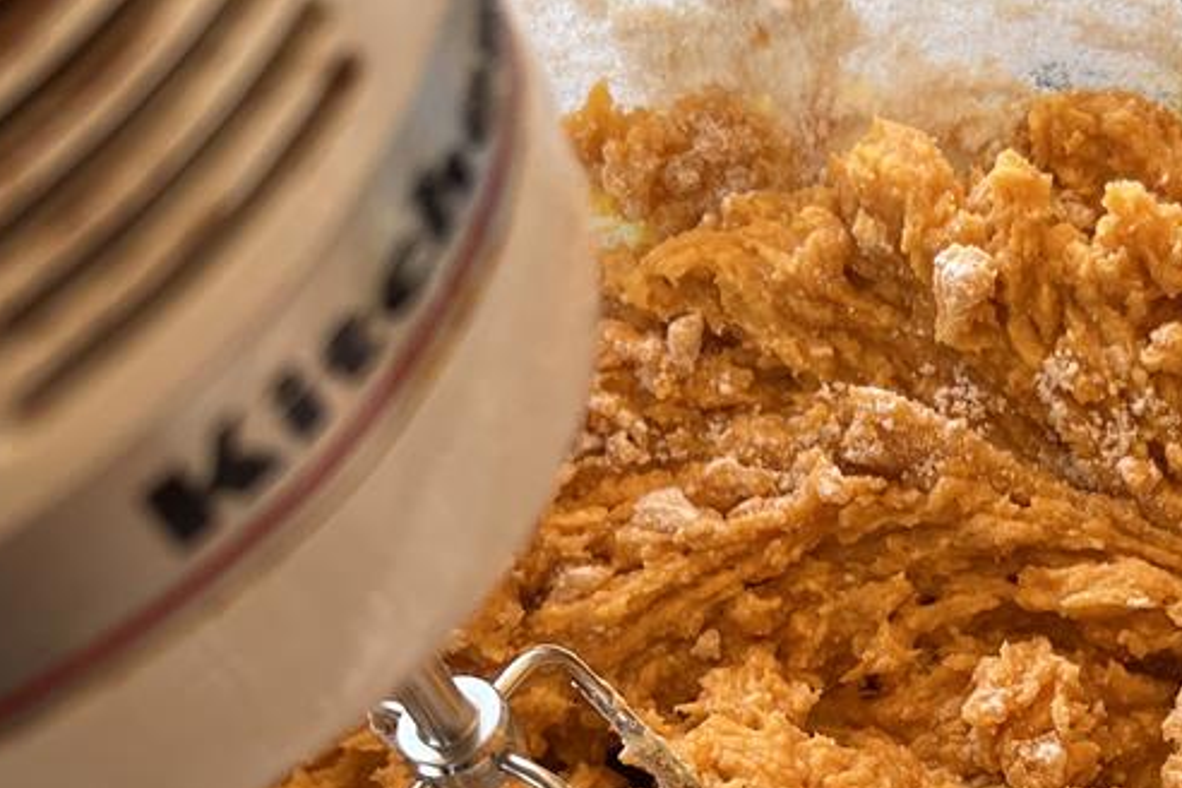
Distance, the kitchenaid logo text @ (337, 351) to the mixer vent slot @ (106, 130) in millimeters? 21
